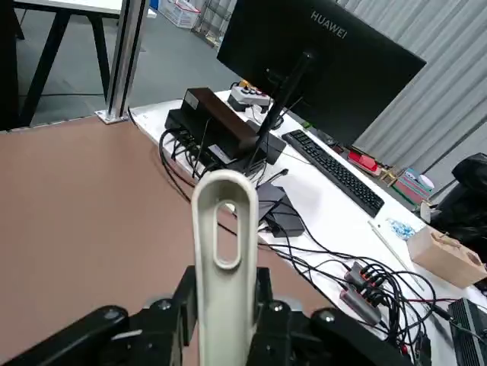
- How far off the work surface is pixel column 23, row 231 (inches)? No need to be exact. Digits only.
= 0
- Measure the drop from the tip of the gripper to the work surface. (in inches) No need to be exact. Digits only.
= 14
